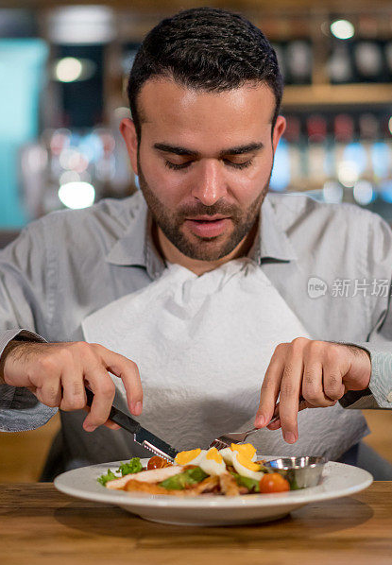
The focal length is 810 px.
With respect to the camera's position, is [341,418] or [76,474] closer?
[76,474]

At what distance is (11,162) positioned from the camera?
412cm

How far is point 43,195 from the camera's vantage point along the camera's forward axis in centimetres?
305

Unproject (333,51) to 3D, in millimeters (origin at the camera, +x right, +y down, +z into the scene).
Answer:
(654, -1095, 3851)

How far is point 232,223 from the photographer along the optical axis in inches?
51.4

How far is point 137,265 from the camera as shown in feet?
4.79

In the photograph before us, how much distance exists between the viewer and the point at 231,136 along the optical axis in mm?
1223

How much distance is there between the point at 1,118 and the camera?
413cm

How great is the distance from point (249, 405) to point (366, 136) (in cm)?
278

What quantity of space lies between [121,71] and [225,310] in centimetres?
272

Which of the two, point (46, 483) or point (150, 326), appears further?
point (150, 326)

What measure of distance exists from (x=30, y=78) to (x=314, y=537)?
3.65 metres

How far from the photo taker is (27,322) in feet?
4.86

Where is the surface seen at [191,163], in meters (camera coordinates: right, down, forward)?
(-0.01, -0.18, 1.26)

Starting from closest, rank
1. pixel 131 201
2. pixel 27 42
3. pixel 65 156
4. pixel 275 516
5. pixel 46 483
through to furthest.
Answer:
pixel 275 516 → pixel 46 483 → pixel 131 201 → pixel 65 156 → pixel 27 42

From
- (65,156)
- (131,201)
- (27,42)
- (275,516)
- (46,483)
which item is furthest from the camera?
(27,42)

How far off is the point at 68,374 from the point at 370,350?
402 mm

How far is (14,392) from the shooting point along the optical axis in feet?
3.95

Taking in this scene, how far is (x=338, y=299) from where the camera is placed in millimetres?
1439

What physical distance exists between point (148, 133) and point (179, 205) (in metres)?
0.13

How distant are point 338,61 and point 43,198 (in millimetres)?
1666

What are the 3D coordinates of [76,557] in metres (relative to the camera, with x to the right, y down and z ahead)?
(-0.11, 0.25, 0.75)

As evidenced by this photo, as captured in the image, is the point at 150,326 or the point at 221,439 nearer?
the point at 221,439
